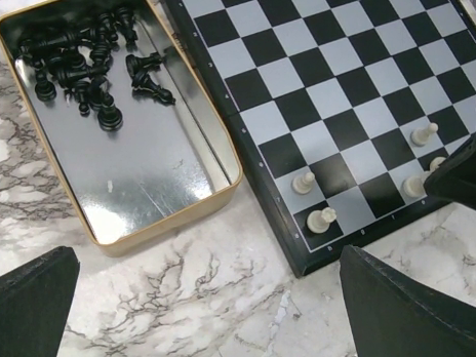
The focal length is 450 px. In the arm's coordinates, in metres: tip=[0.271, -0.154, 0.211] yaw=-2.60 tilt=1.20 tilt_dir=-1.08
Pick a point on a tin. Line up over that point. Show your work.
Tin: pixel (159, 169)
Spot straight below the gripper: (178, 308)
Error right in the image ≈ -0.019 m
Error up in the image ≈ 0.108 m
Image right, in the arm's axes = (cos(yaw), sin(yaw)) = (cos(-2.60), sin(-2.60)) = (-0.857, -0.516)
Image up, in the arm's axes = (-sin(yaw), cos(yaw)) = (0.516, -0.857)
Move = error right × image right + error up × image up = -0.019 × (-0.857, -0.516) + 0.108 × (0.516, -0.857) = (0.072, -0.083) m
New position = tip + move = (0.271, -0.154) + (0.072, -0.083) = (0.343, -0.237) m
Distance to move = √(0.072² + (-0.083)²) = 0.110 m
Lined up before moving (within 0.02 m)? 0.110 ≥ 0.02, so no
